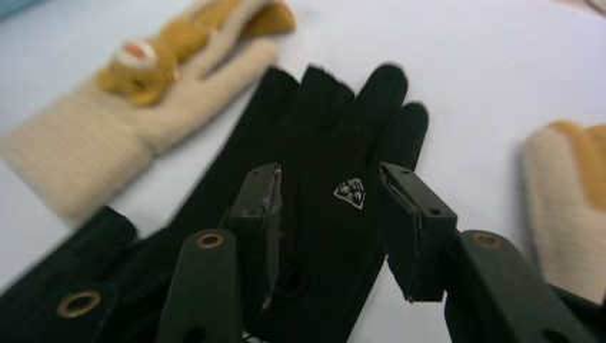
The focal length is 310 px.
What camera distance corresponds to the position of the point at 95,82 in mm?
188

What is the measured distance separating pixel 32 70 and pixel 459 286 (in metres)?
0.29

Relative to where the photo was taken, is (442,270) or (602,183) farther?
(602,183)

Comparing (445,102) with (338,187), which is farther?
(445,102)

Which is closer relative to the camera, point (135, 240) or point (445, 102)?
point (135, 240)

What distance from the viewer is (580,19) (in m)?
0.23

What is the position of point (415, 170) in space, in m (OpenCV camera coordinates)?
(0.062, 0.000, 0.172)

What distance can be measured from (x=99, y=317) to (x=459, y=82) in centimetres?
22.1

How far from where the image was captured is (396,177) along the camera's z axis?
0.296 feet

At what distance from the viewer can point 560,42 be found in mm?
222

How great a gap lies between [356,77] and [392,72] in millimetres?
23

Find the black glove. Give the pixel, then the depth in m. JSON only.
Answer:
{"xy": [322, 187], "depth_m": 0.163}

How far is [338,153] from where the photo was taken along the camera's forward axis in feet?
0.57

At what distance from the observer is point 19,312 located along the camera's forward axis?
10.1 centimetres

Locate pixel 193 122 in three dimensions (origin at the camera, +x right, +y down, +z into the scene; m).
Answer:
(-0.062, -0.028, 0.177)

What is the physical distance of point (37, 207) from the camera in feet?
0.55

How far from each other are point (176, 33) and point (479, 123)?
0.645ft

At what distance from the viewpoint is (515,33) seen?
0.23 metres
